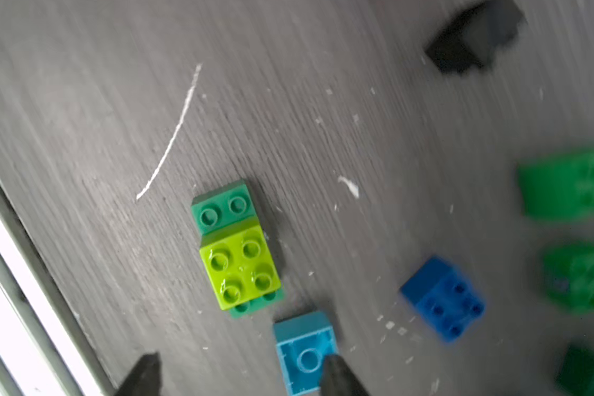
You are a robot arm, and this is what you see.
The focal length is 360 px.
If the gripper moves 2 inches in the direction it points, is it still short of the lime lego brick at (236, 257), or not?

yes

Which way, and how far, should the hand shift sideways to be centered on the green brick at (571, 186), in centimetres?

18.1 centimetres to the right

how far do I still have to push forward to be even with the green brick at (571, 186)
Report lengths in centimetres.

11.3 centimetres

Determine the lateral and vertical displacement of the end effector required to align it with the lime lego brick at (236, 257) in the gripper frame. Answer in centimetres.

0.7 centimetres to the left; 2.4 centimetres down

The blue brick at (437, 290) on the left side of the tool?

no

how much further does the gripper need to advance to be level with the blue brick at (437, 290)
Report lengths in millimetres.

89 millimetres

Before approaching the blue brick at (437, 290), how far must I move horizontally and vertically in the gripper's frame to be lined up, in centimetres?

10.6 centimetres to the right; 5.9 centimetres down

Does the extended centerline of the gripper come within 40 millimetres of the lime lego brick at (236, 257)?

yes

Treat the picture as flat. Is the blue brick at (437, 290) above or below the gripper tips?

above

